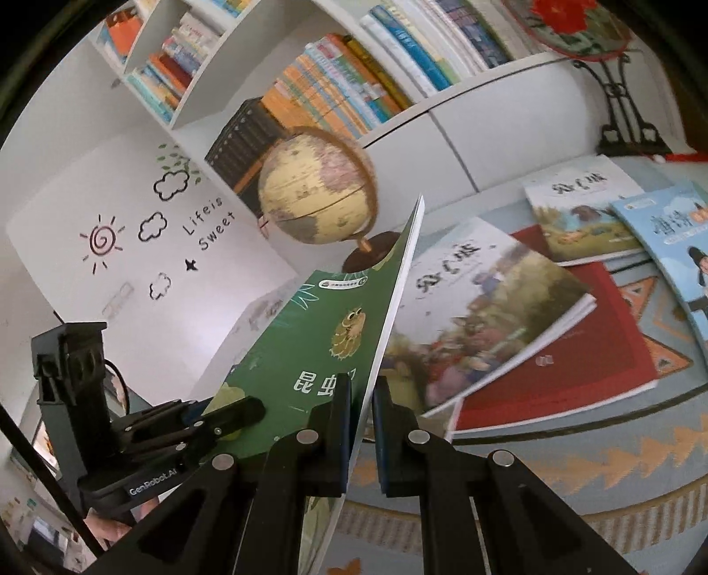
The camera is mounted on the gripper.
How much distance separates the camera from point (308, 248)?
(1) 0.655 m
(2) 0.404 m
(1) 0.655 m
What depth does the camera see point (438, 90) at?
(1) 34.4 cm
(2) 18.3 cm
(1) 34.4 cm
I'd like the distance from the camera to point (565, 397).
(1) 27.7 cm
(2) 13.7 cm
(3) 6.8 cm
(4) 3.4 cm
(2) 13.7 cm
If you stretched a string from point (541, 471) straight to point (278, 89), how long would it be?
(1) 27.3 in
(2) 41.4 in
(1) 27.3 in
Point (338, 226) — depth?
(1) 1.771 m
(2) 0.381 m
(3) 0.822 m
(2) 0.381 m
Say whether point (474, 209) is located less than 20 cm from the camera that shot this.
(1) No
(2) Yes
(1) No
